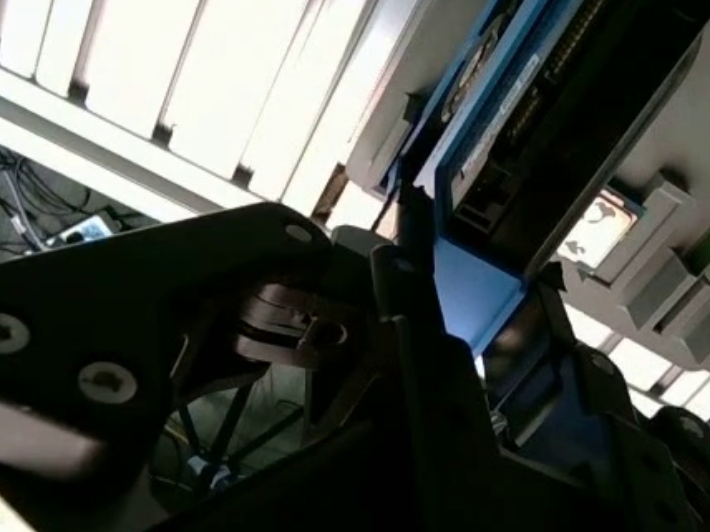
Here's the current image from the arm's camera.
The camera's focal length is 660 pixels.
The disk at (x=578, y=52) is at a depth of 11.7 cm.
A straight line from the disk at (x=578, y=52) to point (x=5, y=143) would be 28.5 cm long.
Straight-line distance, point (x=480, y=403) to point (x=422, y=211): 6.0 cm.
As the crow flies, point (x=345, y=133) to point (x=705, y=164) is 15.7 cm.
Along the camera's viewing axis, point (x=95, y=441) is 6.4 cm out.
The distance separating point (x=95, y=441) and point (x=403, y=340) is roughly 4.2 cm.
